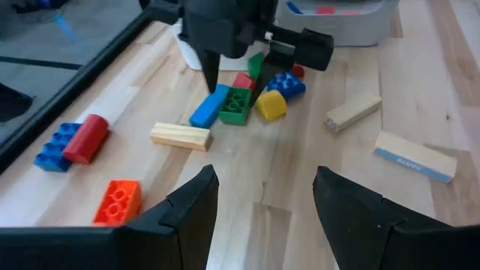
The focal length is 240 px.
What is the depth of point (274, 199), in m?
0.254
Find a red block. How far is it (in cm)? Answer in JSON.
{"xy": [80, 150], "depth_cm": 29.0}
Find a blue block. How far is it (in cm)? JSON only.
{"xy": [50, 161], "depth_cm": 28.8}
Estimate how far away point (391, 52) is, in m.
0.387
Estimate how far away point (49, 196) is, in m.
0.282
